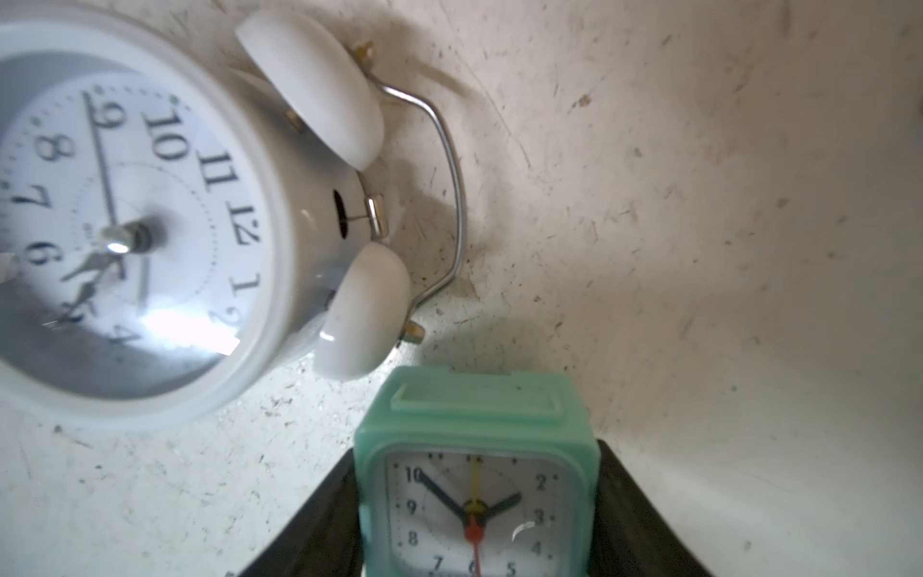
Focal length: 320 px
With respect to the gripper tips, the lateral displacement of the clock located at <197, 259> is 61mm left.
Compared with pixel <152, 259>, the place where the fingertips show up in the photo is lower.
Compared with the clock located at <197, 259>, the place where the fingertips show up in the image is lower.
